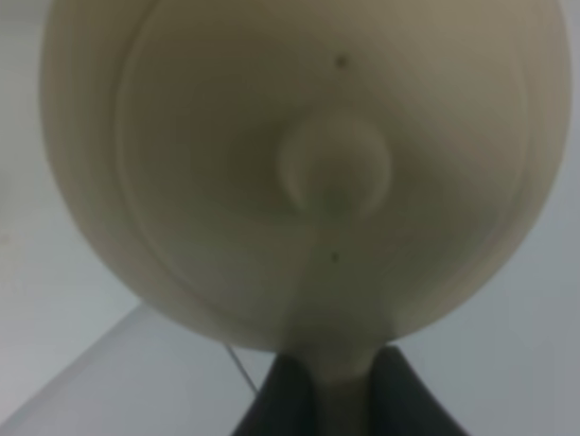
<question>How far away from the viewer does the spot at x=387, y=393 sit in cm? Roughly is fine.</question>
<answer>10 centimeters</answer>
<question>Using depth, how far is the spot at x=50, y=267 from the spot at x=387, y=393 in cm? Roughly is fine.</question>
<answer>27 centimeters</answer>
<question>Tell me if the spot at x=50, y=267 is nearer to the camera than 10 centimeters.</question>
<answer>no</answer>
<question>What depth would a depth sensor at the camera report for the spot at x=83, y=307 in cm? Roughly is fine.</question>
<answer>41 centimeters</answer>
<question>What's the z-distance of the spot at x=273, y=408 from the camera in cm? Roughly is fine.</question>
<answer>9 centimeters</answer>
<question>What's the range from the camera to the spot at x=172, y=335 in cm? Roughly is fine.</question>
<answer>48 centimeters</answer>
